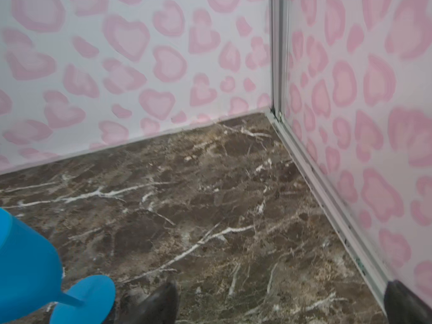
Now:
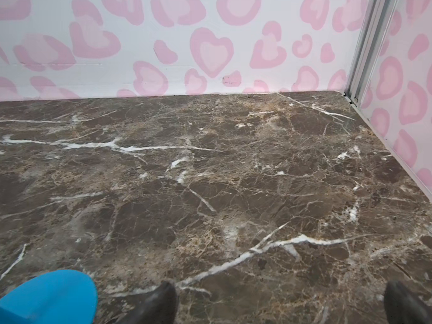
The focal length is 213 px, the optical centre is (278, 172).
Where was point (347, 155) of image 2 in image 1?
[262, 167]
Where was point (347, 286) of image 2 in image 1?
[252, 250]
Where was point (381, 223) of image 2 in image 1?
[277, 211]
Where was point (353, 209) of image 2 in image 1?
[261, 205]
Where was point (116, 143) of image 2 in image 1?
[100, 191]
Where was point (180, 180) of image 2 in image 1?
[150, 208]
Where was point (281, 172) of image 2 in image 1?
[217, 189]
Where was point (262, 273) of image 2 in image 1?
[205, 253]
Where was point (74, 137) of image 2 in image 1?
[69, 192]
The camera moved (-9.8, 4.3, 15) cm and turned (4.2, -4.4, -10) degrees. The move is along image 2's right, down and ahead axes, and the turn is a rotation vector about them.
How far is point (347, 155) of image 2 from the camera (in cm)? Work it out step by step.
Same point in image 1: (262, 167)
Lens distortion: small
Without the rotation = (262, 167) rotated by (-4.2, 4.4, 10) degrees = (278, 181)
Shift in x = 278 - 347 = -69 px
Pixels from centre = 278 - 278 = 0 px
Depth = (focal length * move right - pixels from centre * move ahead) / shift = (213 * (-9.8) - 0 * 15) / (-69) = (-2087.4 - 0) / (-69) = -2087.4 / (-69) = 30.3 cm
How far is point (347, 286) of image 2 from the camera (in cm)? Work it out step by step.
Same point in image 1: (252, 250)
Lens distortion: small, but non-square pixels can throw off triangulation
Estimated depth ~ 18.3 cm
